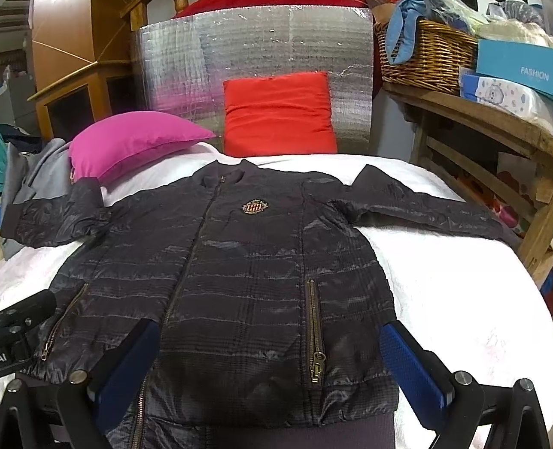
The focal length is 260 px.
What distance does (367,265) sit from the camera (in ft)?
1.073

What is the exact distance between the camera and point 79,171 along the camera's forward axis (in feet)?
1.656

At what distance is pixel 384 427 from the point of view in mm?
165

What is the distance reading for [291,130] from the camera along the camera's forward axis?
0.872 meters

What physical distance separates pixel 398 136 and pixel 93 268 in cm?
121.7

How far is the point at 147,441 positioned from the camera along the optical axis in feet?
0.511

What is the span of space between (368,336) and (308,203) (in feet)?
0.953

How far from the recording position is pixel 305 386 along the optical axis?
0.210 metres

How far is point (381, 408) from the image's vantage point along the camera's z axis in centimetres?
17.9

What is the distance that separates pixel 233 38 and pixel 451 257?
102.9 centimetres

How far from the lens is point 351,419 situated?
176 millimetres

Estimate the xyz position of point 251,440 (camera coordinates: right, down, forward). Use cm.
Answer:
(-1.9, 18.2, 16.7)

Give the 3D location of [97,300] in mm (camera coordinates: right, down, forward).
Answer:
(-256, 106, 302)

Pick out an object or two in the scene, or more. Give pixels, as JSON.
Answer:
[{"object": "wooden shelf", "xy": [500, 134]}]

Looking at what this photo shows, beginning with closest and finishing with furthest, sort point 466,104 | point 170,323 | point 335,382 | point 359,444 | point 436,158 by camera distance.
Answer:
point 359,444 → point 335,382 → point 170,323 → point 466,104 → point 436,158

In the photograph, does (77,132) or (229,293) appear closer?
(229,293)

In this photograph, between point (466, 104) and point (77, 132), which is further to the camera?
point (77, 132)

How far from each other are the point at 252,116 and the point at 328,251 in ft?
2.277
